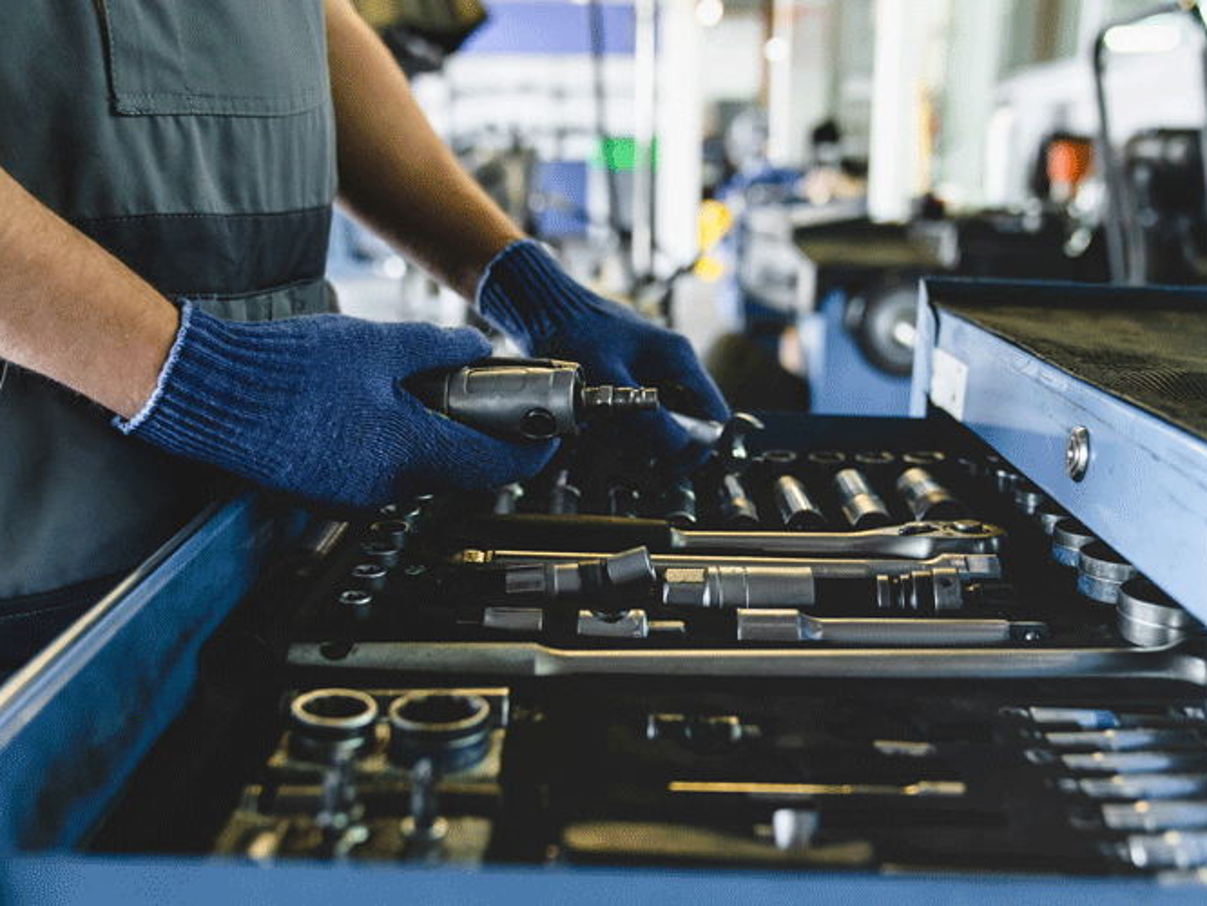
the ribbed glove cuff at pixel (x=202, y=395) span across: 7.1 cm
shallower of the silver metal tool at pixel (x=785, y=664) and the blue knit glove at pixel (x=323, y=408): the silver metal tool
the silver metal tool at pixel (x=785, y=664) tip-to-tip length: 34.0 cm
